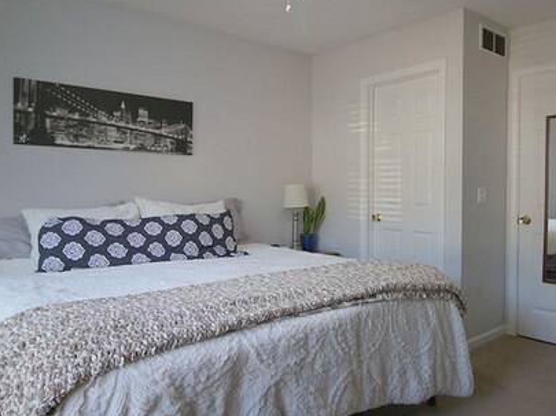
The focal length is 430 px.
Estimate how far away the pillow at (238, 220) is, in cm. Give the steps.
Endpoints: (232, 197), (244, 243)
True size ≈ 38.3 cm
Size in the image = √((244 − 232)² + (243 − 197)²) = 48 px
Depth = focal length × true size / size in the image = 430 × 38.3 / 48 = 343.1 cm
